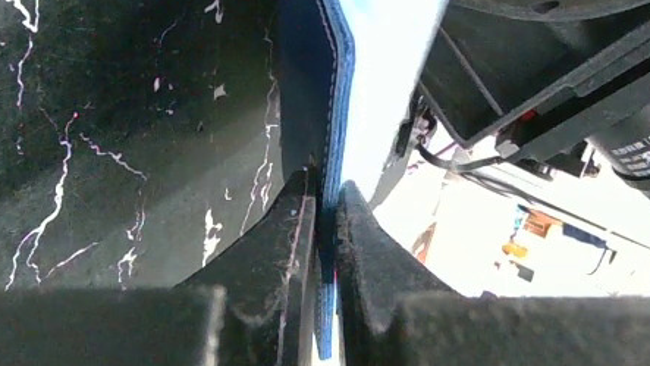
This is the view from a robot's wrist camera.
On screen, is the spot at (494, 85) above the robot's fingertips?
yes
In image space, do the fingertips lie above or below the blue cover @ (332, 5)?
below
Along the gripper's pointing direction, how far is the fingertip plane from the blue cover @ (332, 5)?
14mm
